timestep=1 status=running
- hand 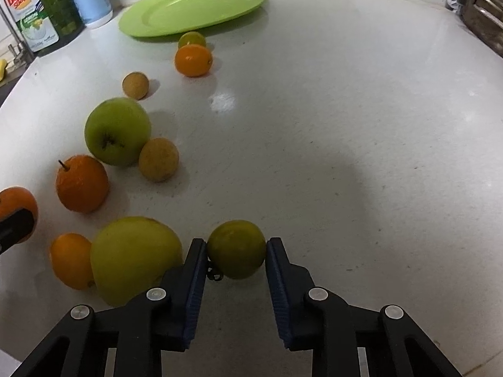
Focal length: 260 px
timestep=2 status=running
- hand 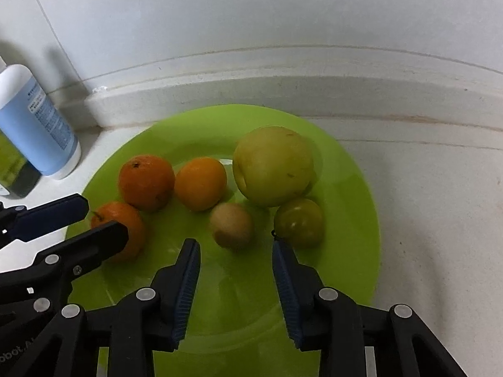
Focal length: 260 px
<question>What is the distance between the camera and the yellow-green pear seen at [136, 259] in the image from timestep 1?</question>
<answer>Around 4.2 in.</answer>
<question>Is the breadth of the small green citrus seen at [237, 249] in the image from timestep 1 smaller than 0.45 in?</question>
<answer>No</answer>
